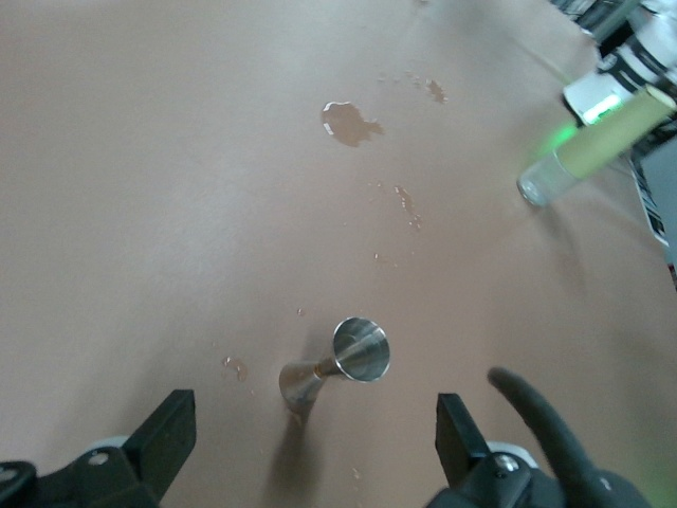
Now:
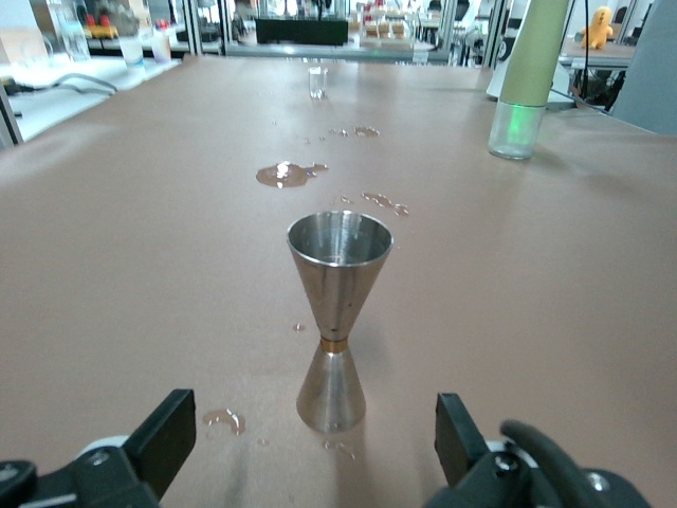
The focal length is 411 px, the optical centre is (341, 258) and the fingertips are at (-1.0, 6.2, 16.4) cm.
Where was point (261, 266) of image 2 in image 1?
[292, 237]
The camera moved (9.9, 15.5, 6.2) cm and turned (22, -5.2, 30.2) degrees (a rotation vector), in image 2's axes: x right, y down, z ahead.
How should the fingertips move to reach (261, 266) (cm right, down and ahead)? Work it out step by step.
Match in image 1: (292, 237)
Lens distortion: small
Without the rotation = (292, 237) rotated by (-22, 5.2, -30.2) degrees = (365, 412)
Shift in y = 412 - 266 = 146 px
Pixels from centre = 412 - 258 = 154 px
Depth = (focal length * move down - pixels from centre * move ahead) / shift = (411 * 15.5 - 154 * 6.2) / 146 = (6370.5 - 954.8) / 146 = 5415.7 / 146 = 37.1 cm
Right of the camera = (x - centre x) * depth / focal length = (261 - 341) * 37.1 / 411 = -7.2 cm
Down from the camera = (y - centre y) * depth / focal length = (266 - 258) * 37.1 / 411 = 0.7 cm
From the fingertips = (right, down, depth) - fingertips = (-7.2, 0.7, 37.1) - (-1.0, 6.2, 16.4) = (-6.2, -5.5, 20.7) cm
Between the fingers? no
